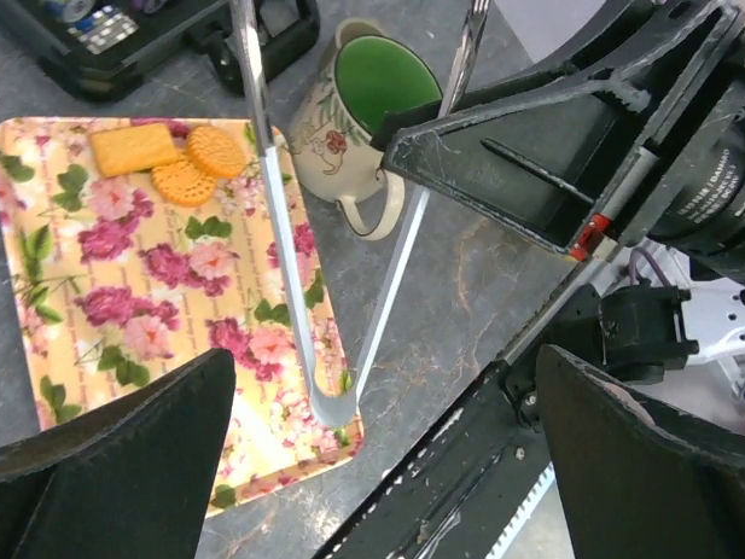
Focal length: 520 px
Would the NumPy slice img[:, img.shape[1] // 2:] include the yellow biscuit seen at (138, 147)? No.
Which has fewer pixel columns between it and the image's right edge: the yellow biscuit or the green-lined mug? The green-lined mug.
